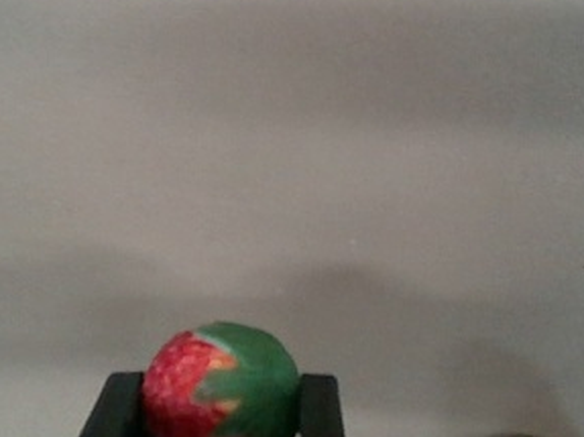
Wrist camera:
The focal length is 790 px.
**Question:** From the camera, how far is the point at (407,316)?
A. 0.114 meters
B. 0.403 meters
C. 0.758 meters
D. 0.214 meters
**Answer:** D.

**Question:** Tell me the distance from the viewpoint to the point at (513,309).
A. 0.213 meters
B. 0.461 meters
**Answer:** A.

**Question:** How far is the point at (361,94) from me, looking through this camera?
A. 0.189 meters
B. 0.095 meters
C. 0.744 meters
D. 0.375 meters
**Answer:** A.

